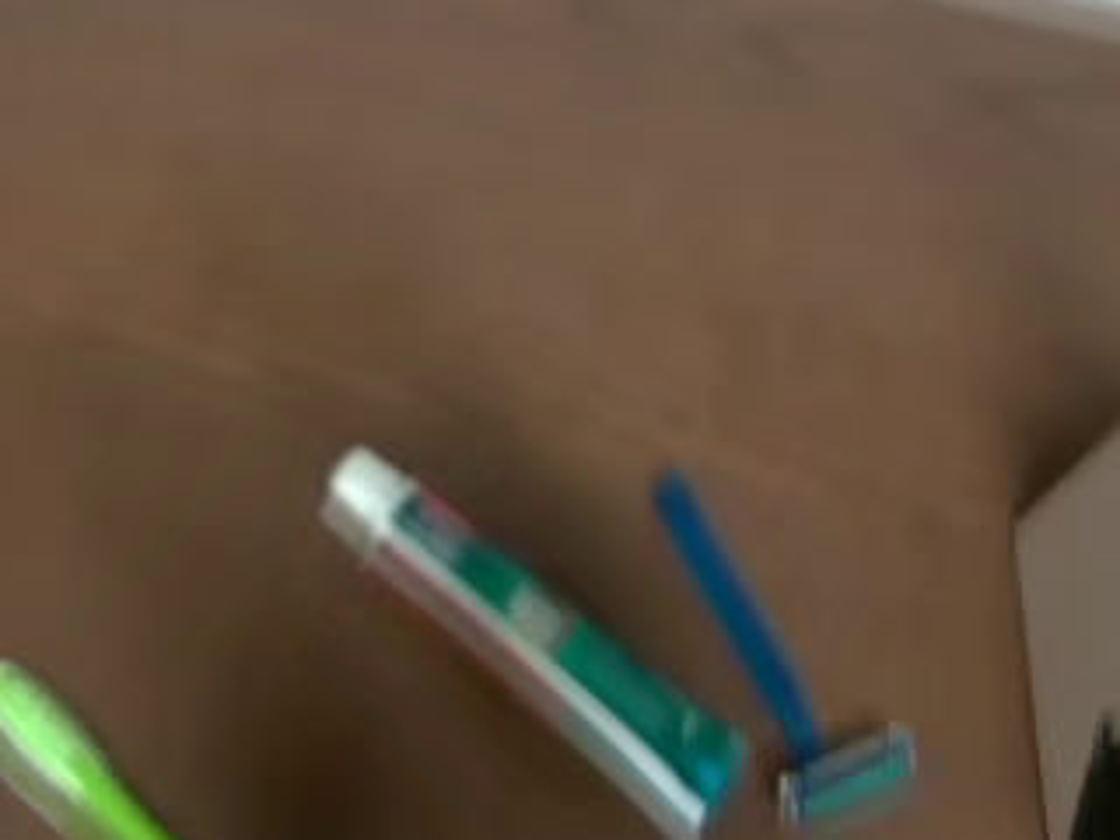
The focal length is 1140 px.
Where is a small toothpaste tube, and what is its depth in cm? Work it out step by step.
Position in the image: (656, 743)
Edge pixels: (344, 456), (720, 801)
Apparent span = √((720 - 344)² + (801 - 456)²) = 510 px
Actual span ≈ 15.0 cm
Depth = focal length × actual span / apparent span = 1140 × 15.0 / 510 = 33.5 cm
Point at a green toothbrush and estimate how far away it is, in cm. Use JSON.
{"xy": [40, 750], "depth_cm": 30.2}
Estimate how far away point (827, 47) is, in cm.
53.3
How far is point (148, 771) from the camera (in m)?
0.308
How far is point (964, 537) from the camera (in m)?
0.388
